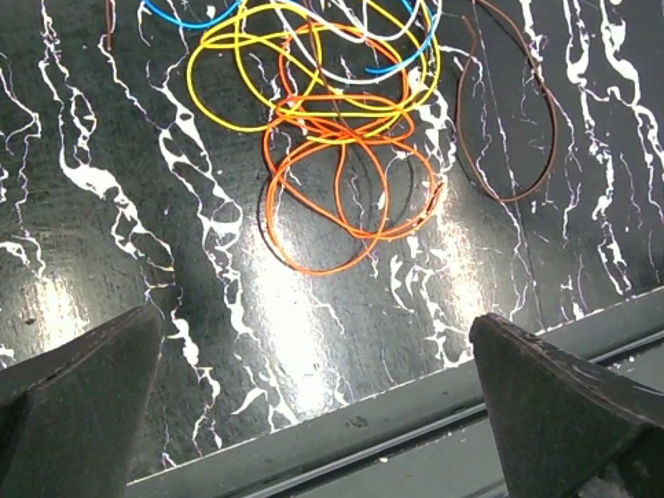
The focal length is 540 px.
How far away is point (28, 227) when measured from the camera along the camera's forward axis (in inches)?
11.44

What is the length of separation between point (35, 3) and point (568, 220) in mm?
372

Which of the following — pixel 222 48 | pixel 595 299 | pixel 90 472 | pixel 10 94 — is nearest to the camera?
pixel 90 472

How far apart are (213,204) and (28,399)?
24.7cm

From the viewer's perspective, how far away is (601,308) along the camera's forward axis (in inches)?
15.98

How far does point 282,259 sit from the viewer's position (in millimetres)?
333

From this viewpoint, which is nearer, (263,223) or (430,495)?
(263,223)

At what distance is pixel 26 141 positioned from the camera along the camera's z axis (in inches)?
11.43

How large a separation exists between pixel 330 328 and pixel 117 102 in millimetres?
185

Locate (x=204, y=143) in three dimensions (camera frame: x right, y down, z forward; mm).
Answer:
(-76, -63, 319)

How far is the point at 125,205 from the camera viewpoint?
0.306 meters

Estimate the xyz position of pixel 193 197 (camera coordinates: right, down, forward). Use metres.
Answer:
(-0.082, -0.030, 0.317)

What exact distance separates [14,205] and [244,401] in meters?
0.171

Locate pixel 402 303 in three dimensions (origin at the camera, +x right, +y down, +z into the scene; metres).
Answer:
(0.046, 0.036, 0.357)

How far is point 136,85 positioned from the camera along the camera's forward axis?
30.7 centimetres

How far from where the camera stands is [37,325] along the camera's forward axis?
292mm

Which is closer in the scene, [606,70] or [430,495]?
[430,495]

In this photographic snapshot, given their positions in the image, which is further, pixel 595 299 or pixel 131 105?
pixel 595 299

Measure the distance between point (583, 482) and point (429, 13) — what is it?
32.9 centimetres

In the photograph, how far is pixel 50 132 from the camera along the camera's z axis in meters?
0.294

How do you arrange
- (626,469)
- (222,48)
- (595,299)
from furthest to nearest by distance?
(595,299)
(222,48)
(626,469)

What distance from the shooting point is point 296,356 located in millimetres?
336

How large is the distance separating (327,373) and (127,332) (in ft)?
0.768
